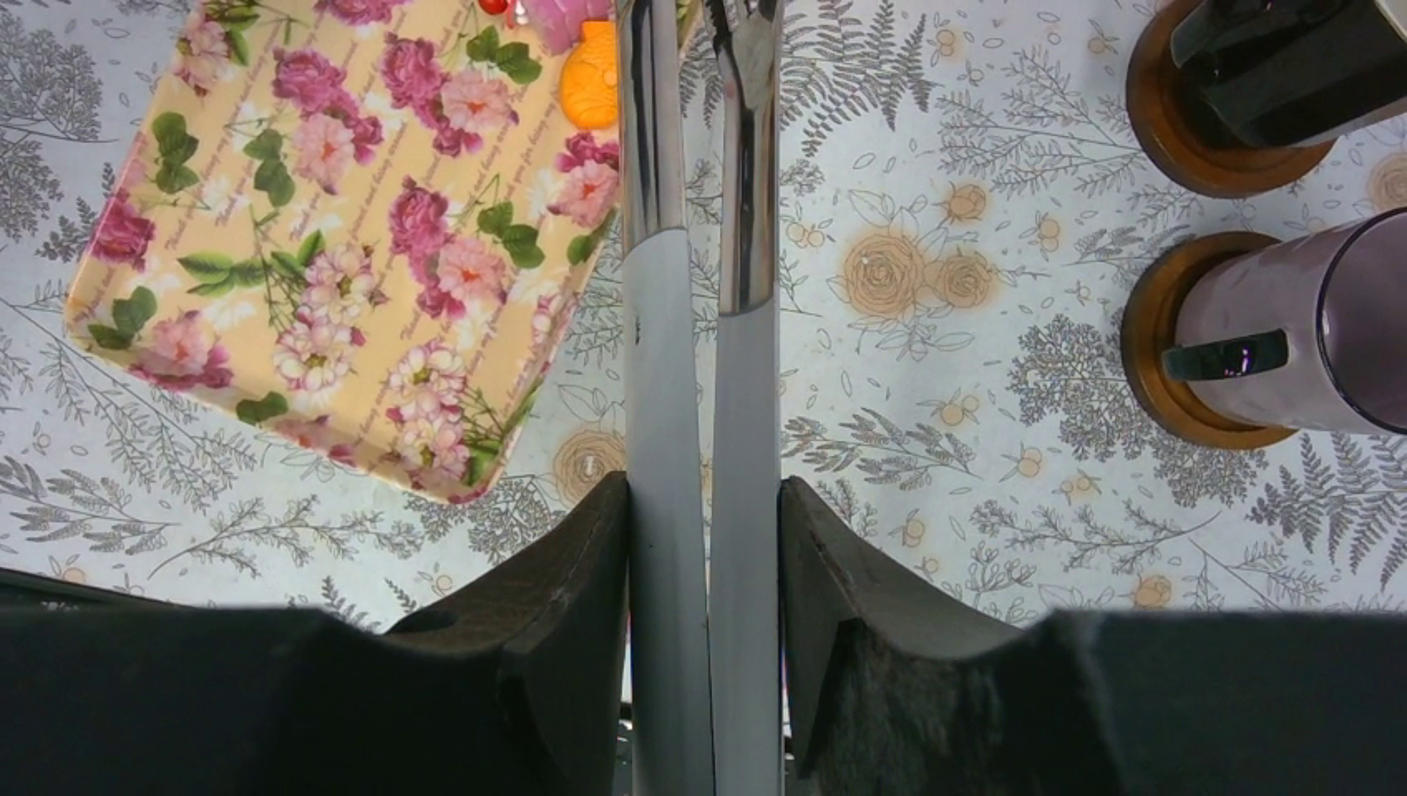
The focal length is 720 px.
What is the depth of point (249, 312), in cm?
33.9
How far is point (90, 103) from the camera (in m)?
0.338
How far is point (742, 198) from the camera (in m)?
0.144
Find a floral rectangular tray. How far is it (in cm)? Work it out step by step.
Location: (354, 223)
Edge pixels: (145, 120), (575, 302)
Apparent span = sqrt((575 - 145)**2 + (302 - 120)**2) = 467 px
Physical span ~ 21.1 cm
Distance = focal length * physical span / apparent span = 720 * 21.1 / 467 = 32.5 cm
